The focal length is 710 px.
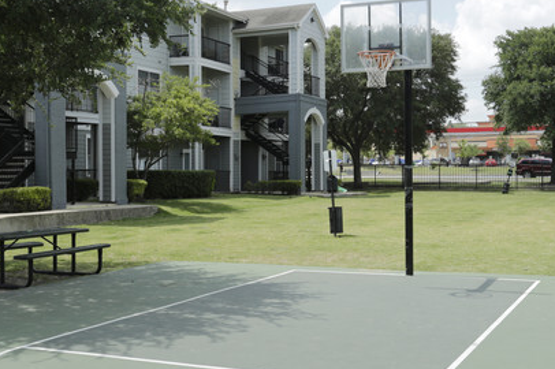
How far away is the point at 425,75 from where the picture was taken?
51143mm

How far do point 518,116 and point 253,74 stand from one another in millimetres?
18312

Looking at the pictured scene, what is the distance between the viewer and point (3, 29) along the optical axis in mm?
10409

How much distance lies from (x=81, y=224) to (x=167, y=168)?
45.1 feet

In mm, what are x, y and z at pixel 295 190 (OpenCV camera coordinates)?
(1016, 330, 38794)

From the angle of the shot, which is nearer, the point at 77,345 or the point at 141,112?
the point at 77,345

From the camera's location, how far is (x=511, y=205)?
31.2 meters

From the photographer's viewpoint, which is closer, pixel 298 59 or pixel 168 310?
pixel 168 310

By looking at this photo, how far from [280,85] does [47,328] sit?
3392 cm

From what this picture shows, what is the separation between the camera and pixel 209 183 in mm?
34790

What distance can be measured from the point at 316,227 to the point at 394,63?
894 cm

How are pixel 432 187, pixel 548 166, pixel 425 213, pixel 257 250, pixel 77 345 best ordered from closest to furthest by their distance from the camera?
pixel 77 345 < pixel 257 250 < pixel 425 213 < pixel 432 187 < pixel 548 166

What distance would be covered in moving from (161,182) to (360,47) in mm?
20063

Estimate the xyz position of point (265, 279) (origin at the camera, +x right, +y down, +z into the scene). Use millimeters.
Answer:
(-189, 1573, 11829)

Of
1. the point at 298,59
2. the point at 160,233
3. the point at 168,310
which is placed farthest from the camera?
the point at 298,59

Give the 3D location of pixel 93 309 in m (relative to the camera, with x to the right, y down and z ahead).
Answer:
(-2.43, 1.65, 9.55)

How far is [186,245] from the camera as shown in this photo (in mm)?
17080

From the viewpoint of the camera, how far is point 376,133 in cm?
5171

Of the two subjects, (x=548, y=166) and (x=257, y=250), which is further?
(x=548, y=166)

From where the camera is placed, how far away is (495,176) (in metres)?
62.1

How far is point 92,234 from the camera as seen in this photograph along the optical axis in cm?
1977

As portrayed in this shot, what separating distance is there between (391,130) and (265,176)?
11.7m

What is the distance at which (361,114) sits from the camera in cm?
4997
